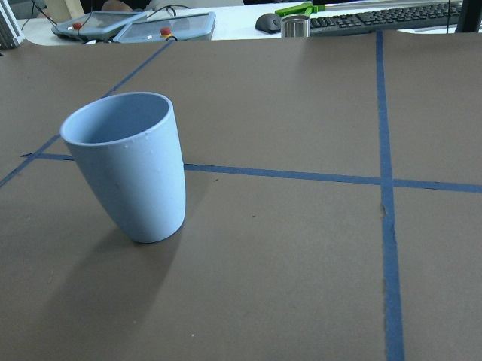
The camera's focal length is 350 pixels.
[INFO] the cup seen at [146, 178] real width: 70mm
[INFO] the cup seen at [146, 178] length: 120mm
